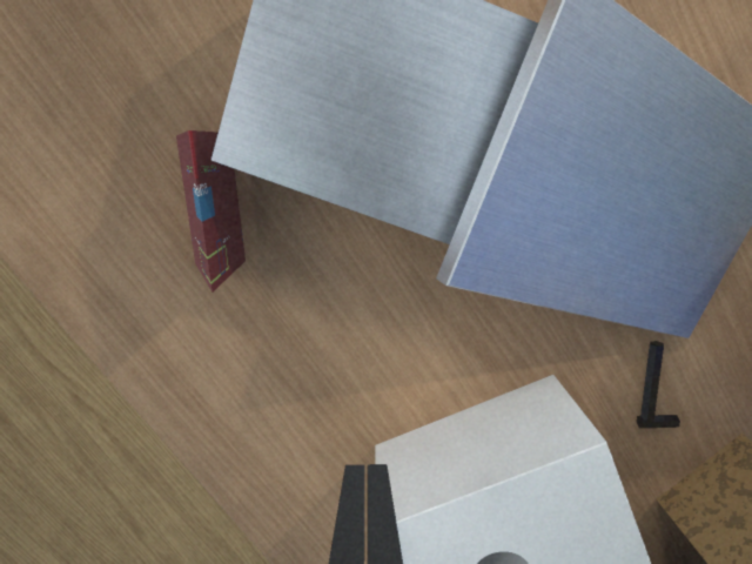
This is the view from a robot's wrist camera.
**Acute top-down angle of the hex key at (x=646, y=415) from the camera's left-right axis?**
88°

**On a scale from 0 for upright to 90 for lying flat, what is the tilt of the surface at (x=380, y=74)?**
90°

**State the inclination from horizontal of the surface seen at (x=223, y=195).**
90°

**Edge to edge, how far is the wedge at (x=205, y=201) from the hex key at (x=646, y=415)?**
0.179 meters

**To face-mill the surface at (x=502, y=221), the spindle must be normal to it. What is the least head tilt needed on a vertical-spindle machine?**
26°

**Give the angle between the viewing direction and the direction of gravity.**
15°

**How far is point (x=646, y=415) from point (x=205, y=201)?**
0.208 meters

